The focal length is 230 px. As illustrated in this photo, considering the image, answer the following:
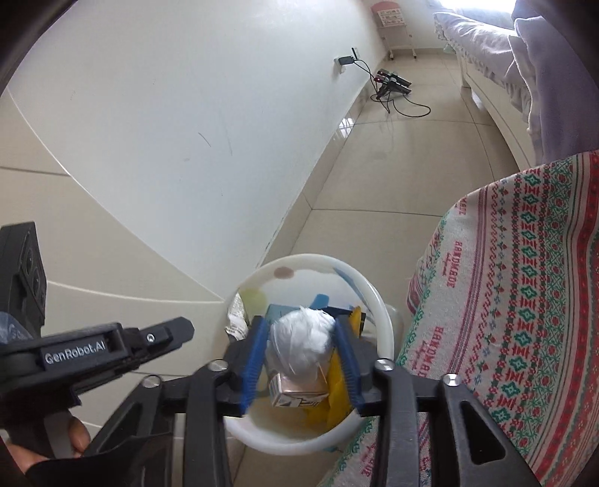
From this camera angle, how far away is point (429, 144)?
2.060ft

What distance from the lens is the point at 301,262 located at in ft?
0.656

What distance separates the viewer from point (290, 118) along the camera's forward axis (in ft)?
1.830

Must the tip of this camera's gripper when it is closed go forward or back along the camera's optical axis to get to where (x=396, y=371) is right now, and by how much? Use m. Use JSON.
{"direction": "back", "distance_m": 0.056}

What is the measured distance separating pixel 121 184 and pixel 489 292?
44.1 cm

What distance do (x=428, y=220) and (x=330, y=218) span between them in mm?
269

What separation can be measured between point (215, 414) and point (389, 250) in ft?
1.663

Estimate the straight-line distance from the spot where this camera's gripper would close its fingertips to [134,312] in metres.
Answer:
0.219

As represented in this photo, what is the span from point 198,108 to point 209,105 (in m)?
0.027

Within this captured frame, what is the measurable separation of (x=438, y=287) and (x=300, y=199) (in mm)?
554

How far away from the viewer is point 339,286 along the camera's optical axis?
186mm

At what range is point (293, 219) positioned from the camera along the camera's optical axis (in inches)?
24.48

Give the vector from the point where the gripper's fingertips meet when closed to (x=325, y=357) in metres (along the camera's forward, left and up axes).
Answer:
(-0.014, -0.012, -0.014)

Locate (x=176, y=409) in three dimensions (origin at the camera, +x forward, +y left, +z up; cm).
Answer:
(6.3, 4.6, -5.4)

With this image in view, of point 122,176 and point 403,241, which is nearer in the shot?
point 122,176

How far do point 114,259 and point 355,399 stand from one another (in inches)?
10.39

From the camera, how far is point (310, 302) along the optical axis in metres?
0.211

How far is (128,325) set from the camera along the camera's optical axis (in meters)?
0.209

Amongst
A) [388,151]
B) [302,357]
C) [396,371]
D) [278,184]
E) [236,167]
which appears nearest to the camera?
[396,371]

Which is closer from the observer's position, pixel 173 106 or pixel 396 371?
pixel 396 371

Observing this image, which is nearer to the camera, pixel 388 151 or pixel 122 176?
pixel 122 176

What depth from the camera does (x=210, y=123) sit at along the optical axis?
36.9cm

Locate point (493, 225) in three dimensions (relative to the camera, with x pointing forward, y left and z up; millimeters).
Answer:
(119, -138, 26)

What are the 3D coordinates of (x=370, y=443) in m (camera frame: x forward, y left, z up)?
(0.093, -0.039, -0.100)

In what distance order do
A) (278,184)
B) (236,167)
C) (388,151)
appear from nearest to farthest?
(236,167), (278,184), (388,151)

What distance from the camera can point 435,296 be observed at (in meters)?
0.122

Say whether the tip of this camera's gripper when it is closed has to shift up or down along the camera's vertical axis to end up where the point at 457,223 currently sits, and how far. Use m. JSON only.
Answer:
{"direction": "up", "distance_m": 0.064}
